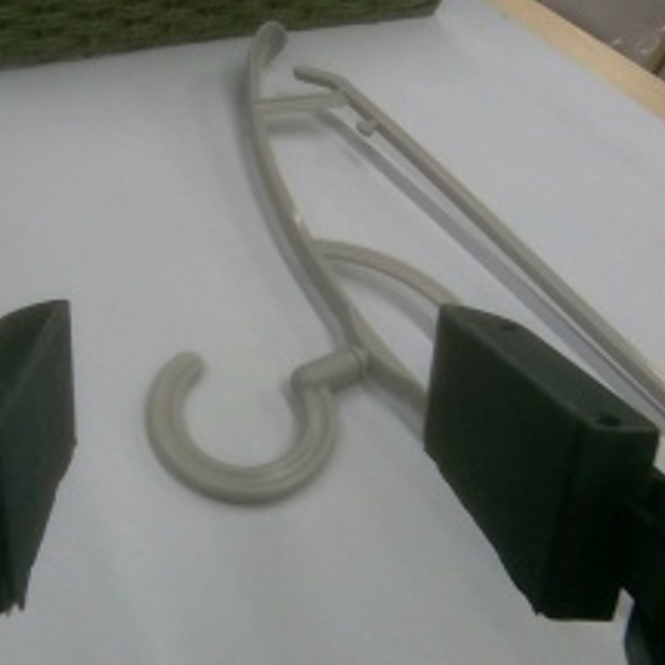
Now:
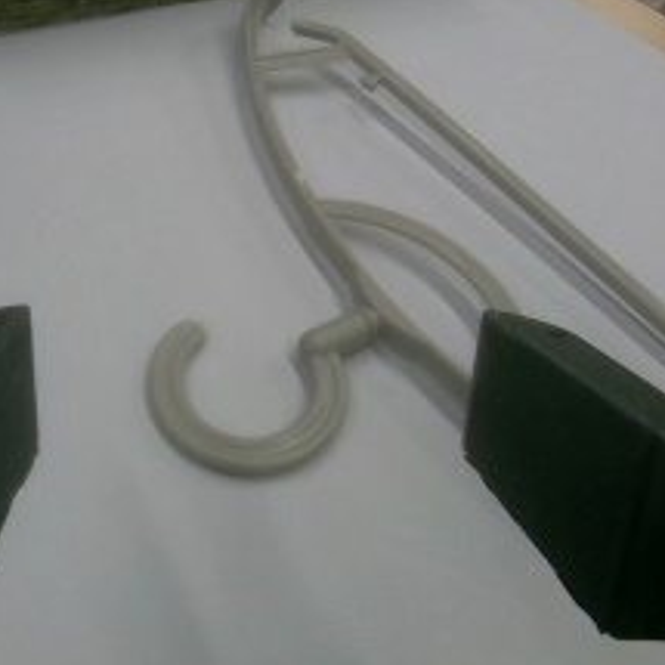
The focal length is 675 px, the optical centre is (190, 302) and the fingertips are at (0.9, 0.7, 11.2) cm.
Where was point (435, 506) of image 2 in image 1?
[415, 536]
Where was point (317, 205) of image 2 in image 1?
[312, 246]
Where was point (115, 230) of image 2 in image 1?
[120, 262]
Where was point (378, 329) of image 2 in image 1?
[367, 366]
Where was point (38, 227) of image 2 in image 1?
[46, 255]
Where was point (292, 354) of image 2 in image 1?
[285, 387]
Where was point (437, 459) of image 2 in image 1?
[418, 490]
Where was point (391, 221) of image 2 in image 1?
[383, 263]
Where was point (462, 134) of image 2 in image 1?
[452, 182]
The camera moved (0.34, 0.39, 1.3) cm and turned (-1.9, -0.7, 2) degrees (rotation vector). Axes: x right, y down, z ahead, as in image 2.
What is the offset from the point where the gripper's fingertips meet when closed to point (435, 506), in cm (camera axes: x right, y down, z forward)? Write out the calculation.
Match in image 1: (415, 536)
Lens distortion: small
With the camera's turn undone = (415, 536) rotated by (1.9, 0.7, -2) degrees = (429, 504)
Disparity in x = 429 − 435 = -6 px, too small to triangulate
Depth ≈ 20.2 cm
Right of the camera = (x − centre x) × depth / focal length = (435 − 190) × 20.2 / 675 = 7.3 cm
Down from the camera = (y − centre y) × depth / focal length = (506 − 302) × 20.2 / 675 = 6.1 cm
From the fingertips = (right, down, depth) − fingertips = (7.3, 6.1, 20.2) − (0.9, 0.7, 11.2) = (6.4, 5.4, 9.0) cm
Between the fingers? no
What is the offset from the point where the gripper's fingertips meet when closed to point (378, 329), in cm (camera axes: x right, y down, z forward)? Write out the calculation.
Match in image 1: (367, 366)
Lens distortion: small
With the camera's turn undone = (367, 366) rotated by (1.9, 0.7, -2) degrees = (377, 337)
Disparity in y = 337 − 329 = 8 px, too small to triangulate
Depth ≈ 23.6 cm
Right of the camera = (x − centre x) × depth / focal length = (378 − 190) × 23.6 / 675 = 6.6 cm
Down from the camera = (y − centre y) × depth / focal length = (329 − 302) × 23.6 / 675 = 0.9 cm
From the fingertips = (right, down, depth) − fingertips = (6.6, 0.9, 23.6) − (0.9, 0.7, 11.2) = (5.7, 0.2, 12.4) cm
Between the fingers? no
